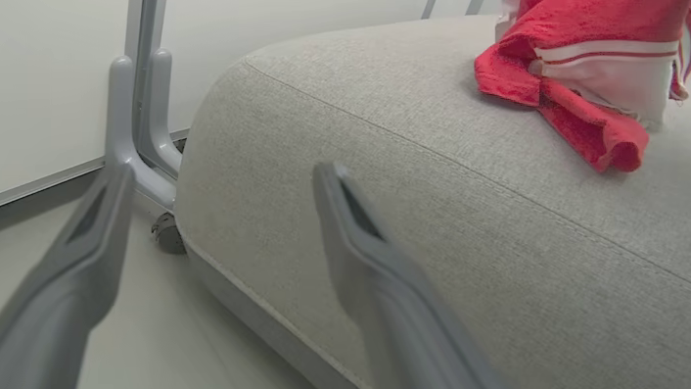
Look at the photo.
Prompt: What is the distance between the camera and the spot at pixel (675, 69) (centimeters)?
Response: The camera is 41.9 centimeters from the spot at pixel (675, 69).

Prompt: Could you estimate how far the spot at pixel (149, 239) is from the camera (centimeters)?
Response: Close to 68.1 centimeters.

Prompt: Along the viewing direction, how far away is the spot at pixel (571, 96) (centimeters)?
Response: Depth: 39.9 centimeters.

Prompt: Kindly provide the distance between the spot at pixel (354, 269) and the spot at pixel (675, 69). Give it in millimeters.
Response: Around 441 millimeters, point to point.

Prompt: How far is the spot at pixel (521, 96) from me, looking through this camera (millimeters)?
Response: Somewhere near 419 millimeters.

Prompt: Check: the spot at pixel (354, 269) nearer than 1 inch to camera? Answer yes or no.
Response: no

